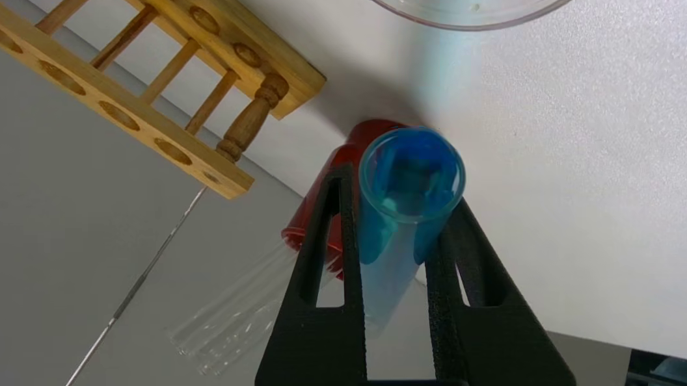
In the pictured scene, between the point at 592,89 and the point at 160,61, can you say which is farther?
the point at 160,61

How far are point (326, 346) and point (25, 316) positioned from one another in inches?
14.96

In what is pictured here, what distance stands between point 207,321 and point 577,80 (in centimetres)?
38.0

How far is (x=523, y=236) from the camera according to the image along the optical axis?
0.311 metres

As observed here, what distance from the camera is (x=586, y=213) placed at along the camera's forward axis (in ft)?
0.810

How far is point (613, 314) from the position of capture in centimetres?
35.3

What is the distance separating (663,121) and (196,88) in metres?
0.325

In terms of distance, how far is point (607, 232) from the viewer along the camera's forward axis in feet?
0.833

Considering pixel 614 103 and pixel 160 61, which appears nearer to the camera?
pixel 614 103

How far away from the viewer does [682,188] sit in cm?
19.3

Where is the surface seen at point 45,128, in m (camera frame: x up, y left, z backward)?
(0.056, 0.257, -0.364)

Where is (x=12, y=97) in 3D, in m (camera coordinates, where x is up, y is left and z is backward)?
(0.081, 0.278, -0.355)

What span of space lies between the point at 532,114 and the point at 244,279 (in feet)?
1.098

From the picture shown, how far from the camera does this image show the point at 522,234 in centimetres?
31.0

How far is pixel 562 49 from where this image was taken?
6.38 inches

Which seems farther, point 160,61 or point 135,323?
point 135,323

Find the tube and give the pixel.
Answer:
[412,176]

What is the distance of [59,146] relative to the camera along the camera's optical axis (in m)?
0.368
